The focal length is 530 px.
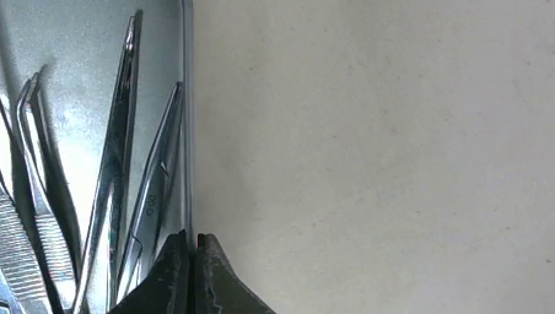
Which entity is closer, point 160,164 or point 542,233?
point 160,164

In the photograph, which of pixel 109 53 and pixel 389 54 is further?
pixel 389 54

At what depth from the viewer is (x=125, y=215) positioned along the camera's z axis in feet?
0.49

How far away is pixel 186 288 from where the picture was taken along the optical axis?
9.9 cm

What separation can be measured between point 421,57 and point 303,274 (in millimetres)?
74

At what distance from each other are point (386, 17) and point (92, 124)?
0.278ft

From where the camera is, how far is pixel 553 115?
0.17 meters

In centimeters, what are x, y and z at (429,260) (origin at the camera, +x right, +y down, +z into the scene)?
(4.9, 3.4, 18.0)

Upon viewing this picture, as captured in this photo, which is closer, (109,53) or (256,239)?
(109,53)

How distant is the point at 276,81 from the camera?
150 mm

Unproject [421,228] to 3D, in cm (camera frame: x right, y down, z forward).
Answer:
(4.5, 2.3, 17.6)

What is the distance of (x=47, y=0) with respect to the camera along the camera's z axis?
0.13 metres

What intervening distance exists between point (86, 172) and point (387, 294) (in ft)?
0.35

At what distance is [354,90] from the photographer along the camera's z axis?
15.6cm

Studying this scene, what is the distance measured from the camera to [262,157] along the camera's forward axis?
0.509ft

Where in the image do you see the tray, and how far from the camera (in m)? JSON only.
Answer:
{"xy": [25, 23], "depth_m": 0.126}

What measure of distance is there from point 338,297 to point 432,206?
42 mm

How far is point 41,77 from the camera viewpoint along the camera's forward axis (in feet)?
0.43
